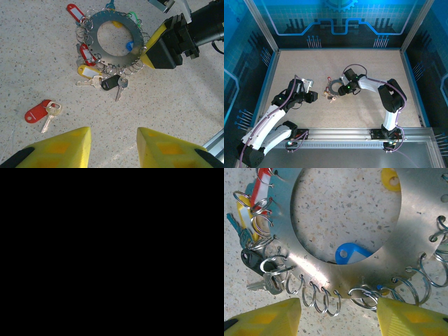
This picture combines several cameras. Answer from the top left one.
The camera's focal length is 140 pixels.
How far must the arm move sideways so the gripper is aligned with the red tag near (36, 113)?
12.7cm to the left.
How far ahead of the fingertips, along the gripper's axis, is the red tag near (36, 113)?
10.5cm.
